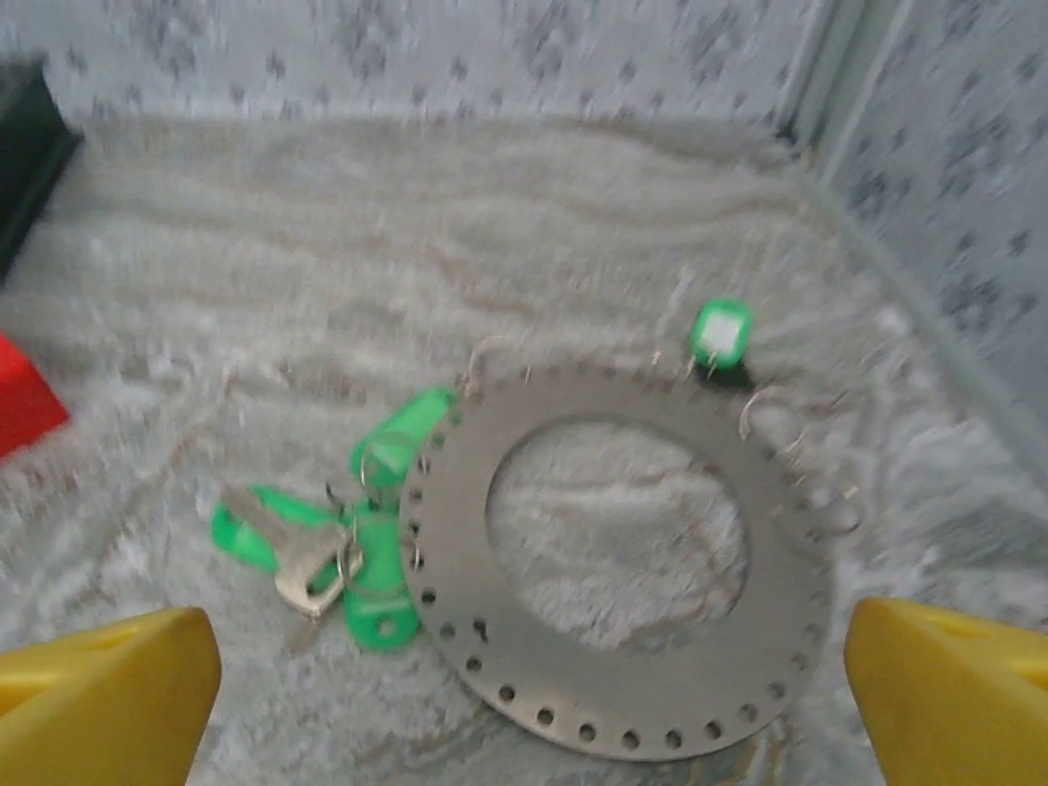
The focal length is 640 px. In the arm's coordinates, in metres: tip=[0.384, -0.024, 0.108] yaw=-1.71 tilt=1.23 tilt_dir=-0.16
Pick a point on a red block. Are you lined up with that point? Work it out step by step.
Red block: at (25, 393)
Spot straight below the gripper: below the picture
Offset right in the picture ~ -0.158 m
Offset up in the picture ~ 0.105 m
Picture right, in the arm's axes = (cos(yaw), sin(yaw)) = (cos(-1.71), sin(-1.71)) = (-0.139, -0.990)
Picture up, in the arm's axes = (-sin(yaw), cos(yaw)) = (0.990, -0.139)
Move = offset right * picture right + offset up * picture up = -0.158 * (-0.139, -0.990) + 0.105 * (0.990, -0.139) = (0.126, 0.142) m
New position = tip + move = (0.384, -0.024) + (0.126, 0.142) = (0.510, 0.118) m
Distance to move = sqrt(0.126**2 + 0.142**2) = 0.190 m
Lined up (within 0.02 m)? 0.190 >= 0.02, so no
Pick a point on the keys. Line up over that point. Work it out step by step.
Keys: at (352, 549)
Spot straight below the gripper: below the picture
Offset right in the picture ~ -0.048 m
Offset up in the picture ~ 0.063 m
Picture right, in the arm's axes = (cos(yaw), sin(yaw)) = (cos(-1.71), sin(-1.71)) = (-0.139, -0.990)
Picture up, in the arm's axes = (-sin(yaw), cos(yaw)) = (0.990, -0.139)
Move = offset right * picture right + offset up * picture up = -0.048 * (-0.139, -0.990) + 0.063 * (0.990, -0.139) = (0.069, 0.039) m
New position = tip + move = (0.384, -0.024) + (0.069, 0.039) = (0.453, 0.015) m
Distance to move = sqrt(0.069**2 + 0.039**2) = 0.079 m
Lined up already (within 0.02 m)? 0.079 >= 0.02, so no
